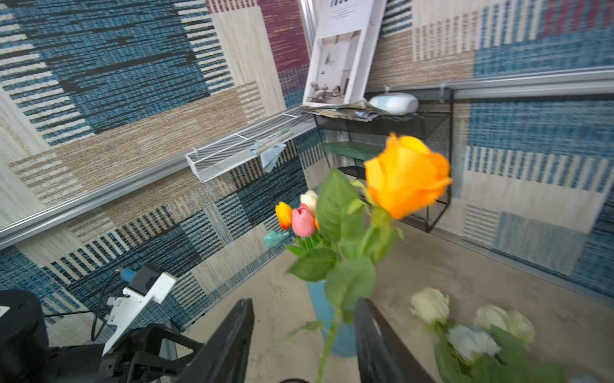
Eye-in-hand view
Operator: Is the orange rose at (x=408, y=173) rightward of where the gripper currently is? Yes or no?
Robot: yes
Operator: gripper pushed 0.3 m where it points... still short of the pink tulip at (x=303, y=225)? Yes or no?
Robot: no
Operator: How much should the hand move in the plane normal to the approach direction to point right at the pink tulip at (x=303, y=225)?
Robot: The sideways and vertical offset from the gripper's axis to the pink tulip at (x=303, y=225) is 0.001 m to the left and 0.096 m down.
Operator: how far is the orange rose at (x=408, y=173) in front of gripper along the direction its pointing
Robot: That'd be 0.084 m.
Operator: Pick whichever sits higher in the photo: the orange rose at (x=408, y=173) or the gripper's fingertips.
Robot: In the photo, the orange rose at (x=408, y=173) appears higher than the gripper's fingertips.
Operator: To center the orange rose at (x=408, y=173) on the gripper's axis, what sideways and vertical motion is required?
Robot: It's 0.075 m to the right and 0.027 m up.
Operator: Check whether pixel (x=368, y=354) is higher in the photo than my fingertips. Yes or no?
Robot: No.
